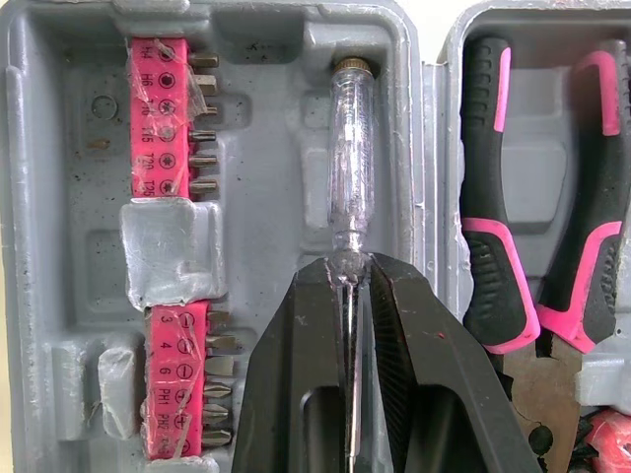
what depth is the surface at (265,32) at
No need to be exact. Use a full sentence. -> The z-distance from the camera to the surface at (265,32) is 11 centimetres.
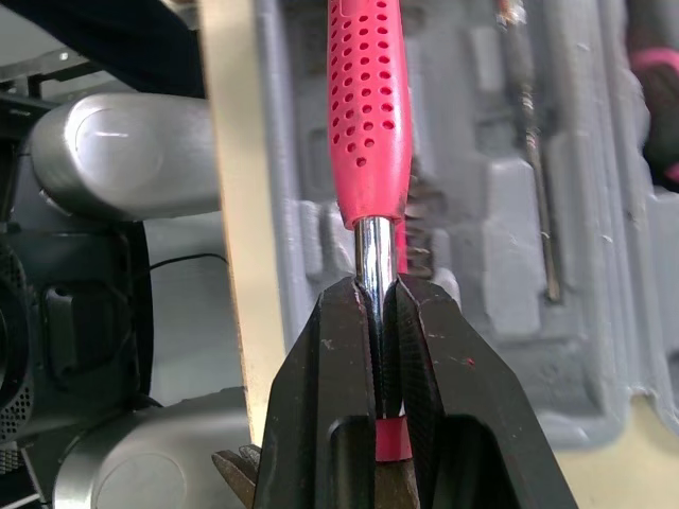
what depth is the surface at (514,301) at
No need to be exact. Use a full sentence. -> The z-distance from the camera to the surface at (514,301) is 15 centimetres.
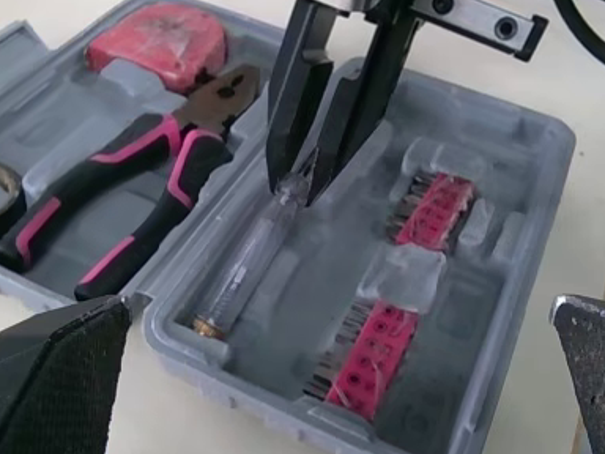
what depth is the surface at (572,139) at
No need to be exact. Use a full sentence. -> The z-distance from the camera to the surface at (572,139) is 30 centimetres.
